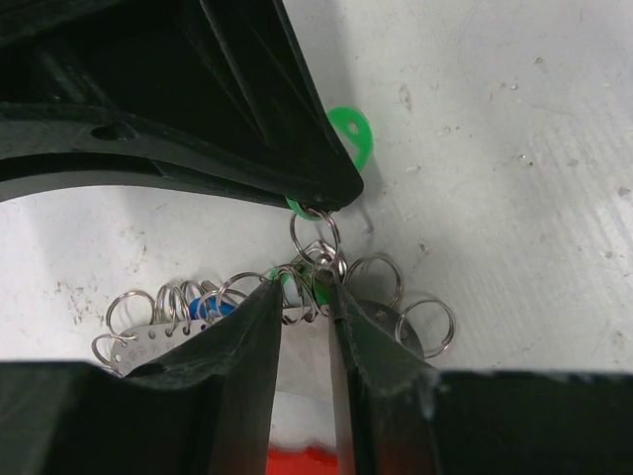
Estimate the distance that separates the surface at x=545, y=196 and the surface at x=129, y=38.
13.5 centimetres.
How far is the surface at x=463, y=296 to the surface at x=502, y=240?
2.4 centimetres.
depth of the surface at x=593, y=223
14.0 centimetres.
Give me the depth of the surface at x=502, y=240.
15.0 centimetres.
